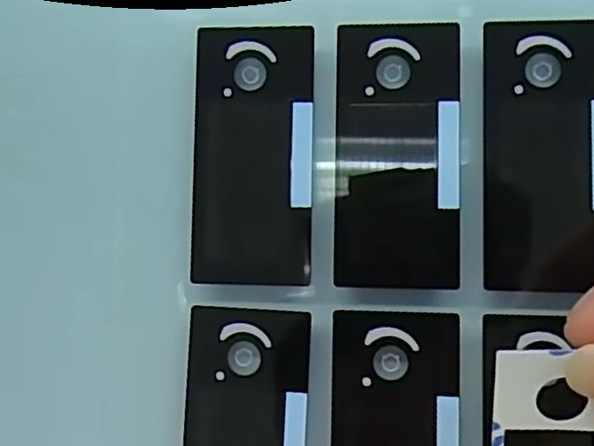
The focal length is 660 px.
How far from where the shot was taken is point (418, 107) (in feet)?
0.487

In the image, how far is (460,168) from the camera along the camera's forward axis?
0.147 metres

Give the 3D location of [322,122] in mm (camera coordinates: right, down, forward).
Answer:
(6, -23, 150)

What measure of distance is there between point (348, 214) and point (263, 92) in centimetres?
3.5

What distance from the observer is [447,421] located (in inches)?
5.63

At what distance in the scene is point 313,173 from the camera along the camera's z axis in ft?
0.491

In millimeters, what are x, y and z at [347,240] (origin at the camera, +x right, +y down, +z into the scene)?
(11, 4, 148)

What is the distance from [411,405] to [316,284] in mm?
33

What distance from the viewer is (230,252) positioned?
0.151 meters

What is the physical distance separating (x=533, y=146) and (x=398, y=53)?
36mm

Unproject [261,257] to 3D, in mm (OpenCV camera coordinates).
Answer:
(-8, 8, 150)

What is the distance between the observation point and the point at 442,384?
0.472 feet

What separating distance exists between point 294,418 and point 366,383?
0.018m

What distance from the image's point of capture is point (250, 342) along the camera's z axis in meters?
0.148

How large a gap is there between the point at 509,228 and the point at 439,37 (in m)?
0.046

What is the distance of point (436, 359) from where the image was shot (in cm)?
14.4

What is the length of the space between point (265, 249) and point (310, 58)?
0.045m

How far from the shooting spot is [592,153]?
14.4 cm
